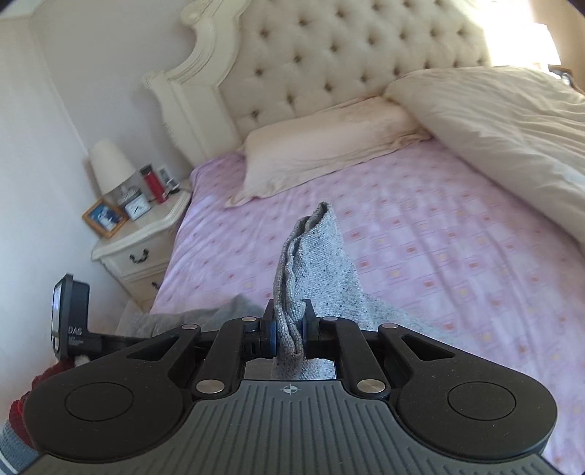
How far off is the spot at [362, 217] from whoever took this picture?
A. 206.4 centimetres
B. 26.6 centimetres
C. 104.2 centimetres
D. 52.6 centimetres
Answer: D
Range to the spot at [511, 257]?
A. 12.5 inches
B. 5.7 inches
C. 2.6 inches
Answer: A
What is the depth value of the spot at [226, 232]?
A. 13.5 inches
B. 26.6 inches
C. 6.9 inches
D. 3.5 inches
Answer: B
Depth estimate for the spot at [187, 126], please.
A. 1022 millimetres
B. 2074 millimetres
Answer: A
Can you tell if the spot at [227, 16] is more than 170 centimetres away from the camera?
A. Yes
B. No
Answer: B
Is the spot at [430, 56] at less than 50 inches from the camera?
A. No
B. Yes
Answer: B
